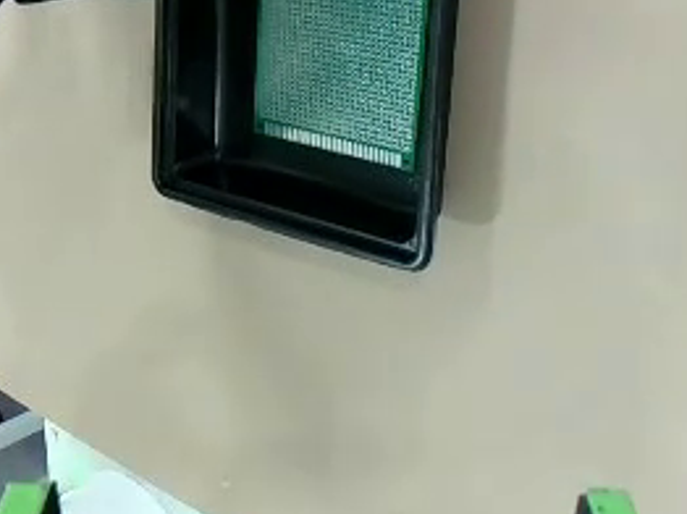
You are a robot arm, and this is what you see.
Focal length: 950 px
foreground pick, point [179, 394] vs point [575, 66] - Point [575, 66]
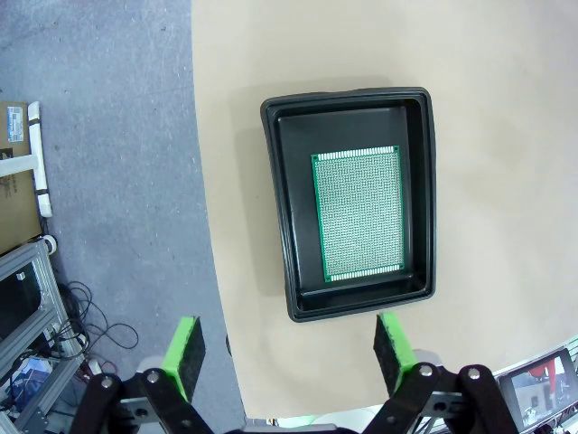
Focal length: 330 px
foreground pick, point [350, 170] vs point [66, 293] - Point [350, 170]
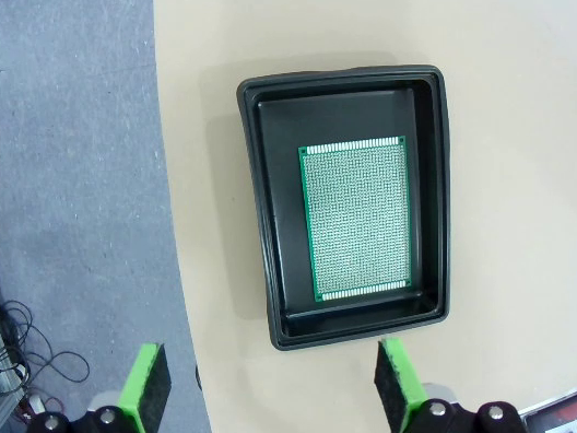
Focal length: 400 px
foreground pick, point [214, 201] vs point [572, 432] - Point [214, 201]
